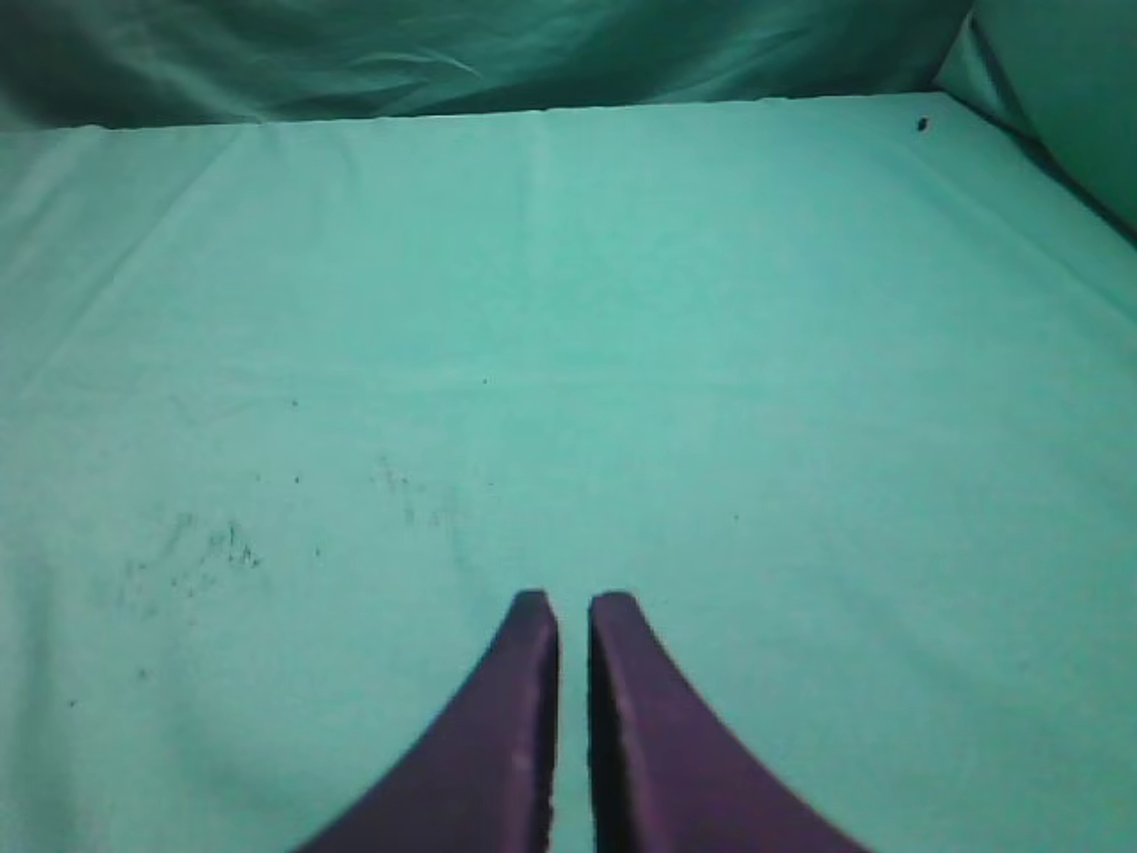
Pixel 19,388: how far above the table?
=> 0 mm
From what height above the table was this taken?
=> 232 mm
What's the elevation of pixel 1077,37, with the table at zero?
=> 70 mm
